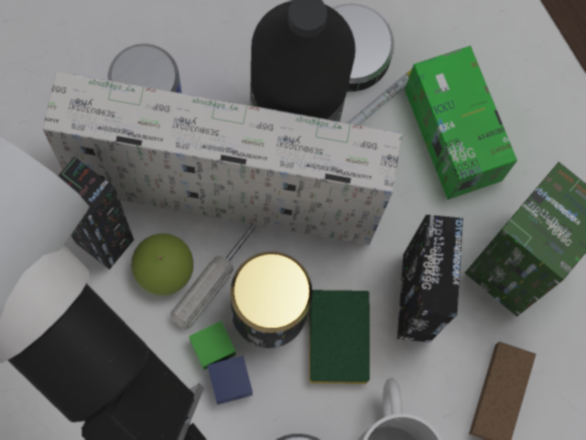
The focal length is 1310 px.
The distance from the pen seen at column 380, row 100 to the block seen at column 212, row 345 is 30 centimetres.
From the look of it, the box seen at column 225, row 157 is 110 centimetres from the camera.
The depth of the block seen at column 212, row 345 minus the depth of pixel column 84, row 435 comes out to 40 centimetres.
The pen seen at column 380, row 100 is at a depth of 132 centimetres.
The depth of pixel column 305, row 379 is 126 centimetres.
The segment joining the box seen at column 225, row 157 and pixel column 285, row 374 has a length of 27 centimetres.
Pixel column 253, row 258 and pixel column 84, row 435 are 37 centimetres apart.
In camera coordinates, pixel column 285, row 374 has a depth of 127 centimetres.
